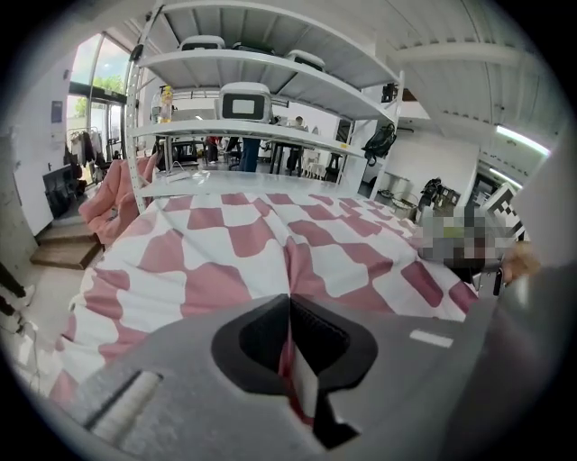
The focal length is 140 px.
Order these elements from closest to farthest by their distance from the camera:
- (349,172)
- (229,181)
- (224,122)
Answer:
1. (224,122)
2. (229,181)
3. (349,172)

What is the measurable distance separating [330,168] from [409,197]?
11.940 ft

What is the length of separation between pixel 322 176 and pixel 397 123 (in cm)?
296.6

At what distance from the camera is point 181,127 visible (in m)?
0.512

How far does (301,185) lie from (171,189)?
3.338ft

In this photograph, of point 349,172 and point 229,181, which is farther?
point 349,172

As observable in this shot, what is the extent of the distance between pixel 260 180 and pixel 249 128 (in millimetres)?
485

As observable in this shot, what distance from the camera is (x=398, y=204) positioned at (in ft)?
7.184

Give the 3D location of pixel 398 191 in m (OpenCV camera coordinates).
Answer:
(3.769, -1.285, 3.834)

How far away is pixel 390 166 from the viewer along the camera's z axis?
3972 millimetres

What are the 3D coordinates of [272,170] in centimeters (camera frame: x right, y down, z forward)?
(-28.5, -111.3, 247.5)

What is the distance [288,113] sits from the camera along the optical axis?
17.861 feet

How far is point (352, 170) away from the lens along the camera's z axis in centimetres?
159.3

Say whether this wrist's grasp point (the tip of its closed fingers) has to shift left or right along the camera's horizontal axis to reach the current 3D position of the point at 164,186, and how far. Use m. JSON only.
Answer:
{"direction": "left", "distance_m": 0.785}

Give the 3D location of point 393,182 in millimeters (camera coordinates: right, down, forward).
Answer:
(3680, -1623, 3917)

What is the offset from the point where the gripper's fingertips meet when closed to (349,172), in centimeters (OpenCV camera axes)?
(79.7, -79.3, 151.1)

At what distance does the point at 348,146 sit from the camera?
89.2cm

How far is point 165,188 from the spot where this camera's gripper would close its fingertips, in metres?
0.973

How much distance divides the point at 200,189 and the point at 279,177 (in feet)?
2.607

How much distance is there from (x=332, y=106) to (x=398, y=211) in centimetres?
217.8

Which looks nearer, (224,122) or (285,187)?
(224,122)

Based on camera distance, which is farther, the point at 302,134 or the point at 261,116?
the point at 302,134

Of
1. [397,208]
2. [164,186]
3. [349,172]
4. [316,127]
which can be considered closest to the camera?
[164,186]

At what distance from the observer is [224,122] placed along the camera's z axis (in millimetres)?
581

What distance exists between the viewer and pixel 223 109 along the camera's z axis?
570mm

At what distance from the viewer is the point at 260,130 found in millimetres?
663
